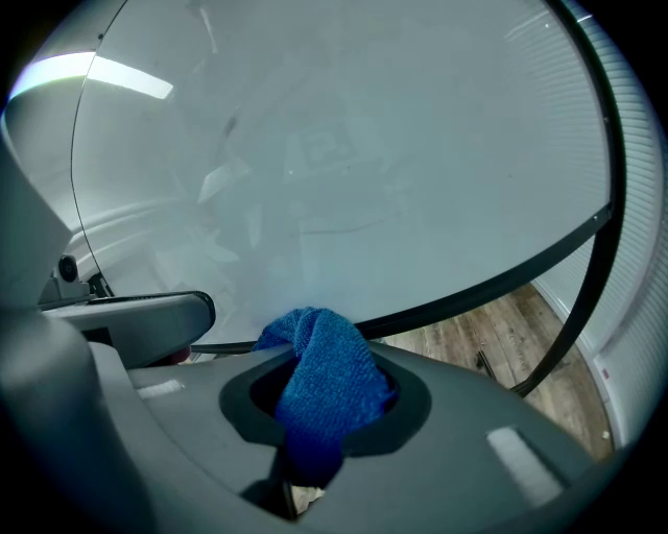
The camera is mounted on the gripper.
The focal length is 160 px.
- camera-to-surface at (427, 340) distance: 75.7 centimeters
- depth at the surface at (194, 310): 6.6 centimeters
- distance the surface at (194, 310) to the surface at (427, 340): 99.5 centimeters
